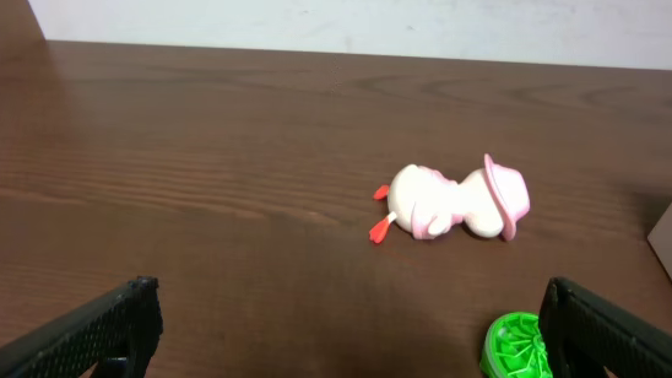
- Which direction, left or right, do you sweep the green round toy at (515, 349) to get it farther from the gripper, as the camera sees it?
- Right
- Would pushing the green round toy at (515, 349) toward the gripper mean moving it leftward in the camera's view?
- Yes
